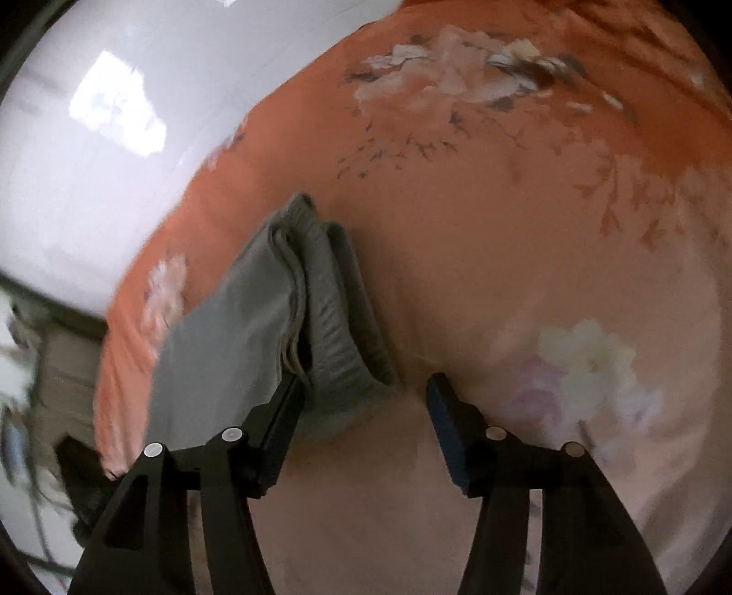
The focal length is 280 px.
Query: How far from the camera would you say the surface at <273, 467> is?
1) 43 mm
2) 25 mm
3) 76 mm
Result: 3
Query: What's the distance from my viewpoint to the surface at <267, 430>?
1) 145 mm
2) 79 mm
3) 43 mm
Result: 2
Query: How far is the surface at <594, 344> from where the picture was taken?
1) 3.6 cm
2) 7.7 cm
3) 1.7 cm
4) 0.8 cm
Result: 2
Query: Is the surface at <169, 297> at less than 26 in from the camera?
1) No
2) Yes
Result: 2
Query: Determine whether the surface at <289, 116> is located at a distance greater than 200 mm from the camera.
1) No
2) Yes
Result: 2
